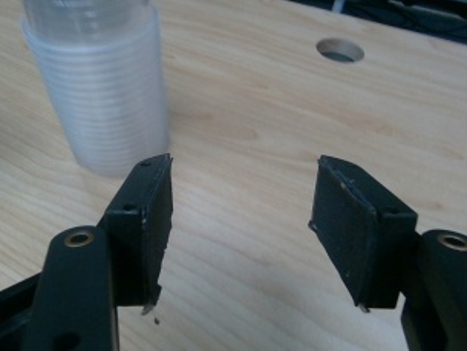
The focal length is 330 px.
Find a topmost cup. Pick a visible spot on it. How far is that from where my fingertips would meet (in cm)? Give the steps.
Where the fingertips would meet: at (237, 186), depth ≈ 11.2 cm
Topmost cup: at (78, 13), depth ≈ 14.6 cm
Ahead = object depth − fingertip depth = 14.6 − 11.2 = 3.4 cm
Right of the fingertips ≈ -6.7 cm
Down from the fingertips ≈ -7.4 cm
Straight-line distance = √(ahead² + right² + down²) = √(3.4² + (-6.7)² + (-7.4)²) = 10.5 cm
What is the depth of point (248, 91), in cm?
29.8
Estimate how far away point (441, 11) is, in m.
1.73
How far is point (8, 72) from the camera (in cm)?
30.5
